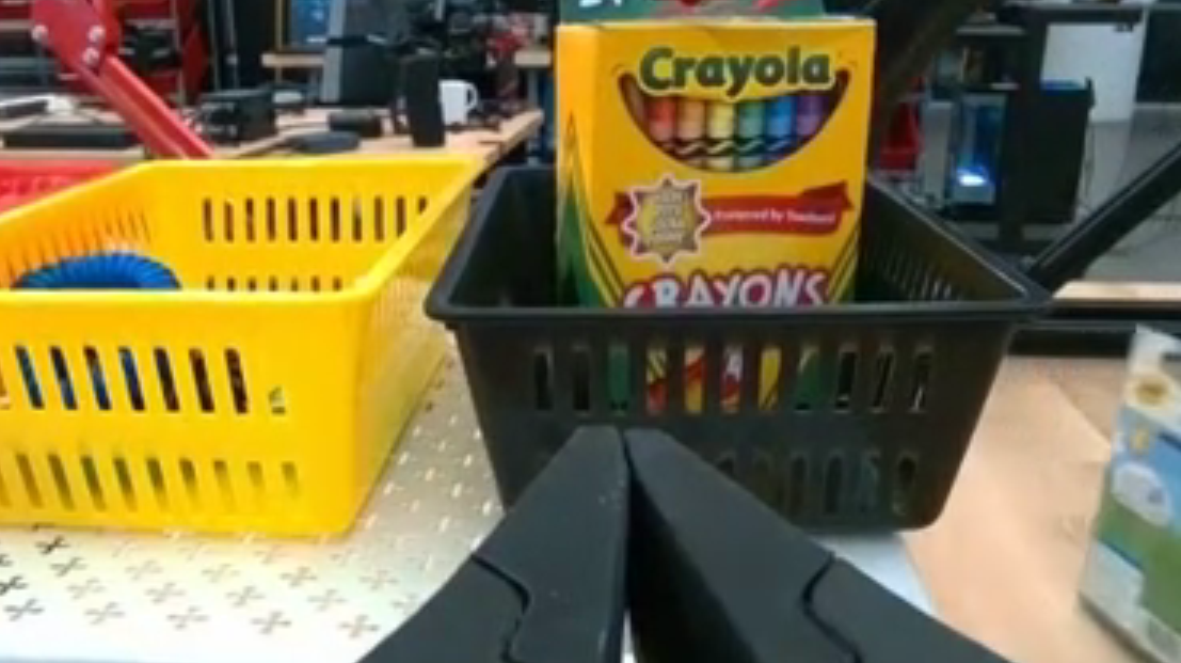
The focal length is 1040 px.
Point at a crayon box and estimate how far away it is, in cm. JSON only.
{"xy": [718, 107], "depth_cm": 24.1}
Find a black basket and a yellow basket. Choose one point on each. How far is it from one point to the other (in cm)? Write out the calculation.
Black basket: pixel (846, 450), depth ≈ 20.1 cm
Yellow basket: pixel (196, 408), depth ≈ 20.0 cm
Difference in the image plane ≈ 12.6 cm
Depth difference = 20.1 - 20.0 = 0.1 cm
Distance = √(difference in the image plane² + depth difference²) = √(12.6² + 0.1²) = 12.6 cm
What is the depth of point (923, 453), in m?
0.201
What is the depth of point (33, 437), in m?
0.208
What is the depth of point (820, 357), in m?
0.189
